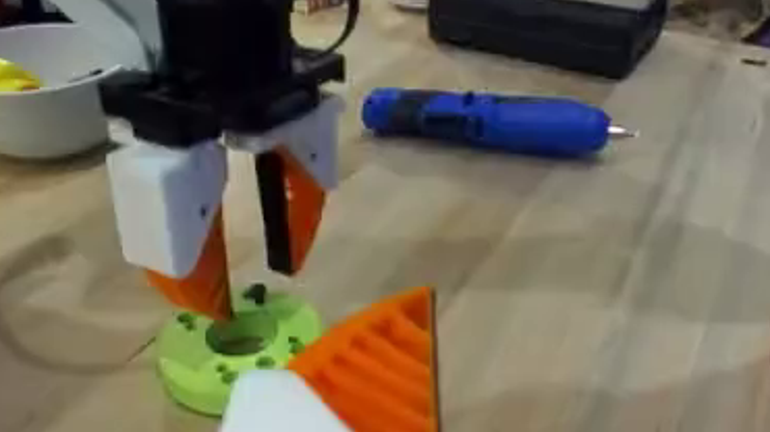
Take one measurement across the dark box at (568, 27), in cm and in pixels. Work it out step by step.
True size ≈ 24.8 cm
Endpoints: (428, 9), (654, 39)
Apparent size = √((654 - 428)² + (39 - 9)²) = 228 px
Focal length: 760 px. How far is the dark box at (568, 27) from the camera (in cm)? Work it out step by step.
Depth = focal length × true size / apparent size = 760 × 24.8 / 228 = 82.7 cm
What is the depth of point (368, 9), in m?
0.953
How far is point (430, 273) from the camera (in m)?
0.495
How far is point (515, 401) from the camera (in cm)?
40.3
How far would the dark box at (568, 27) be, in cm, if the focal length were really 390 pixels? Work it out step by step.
Depth = focal length × true size / apparent size = 390 × 24.8 / 228 = 42.4 cm
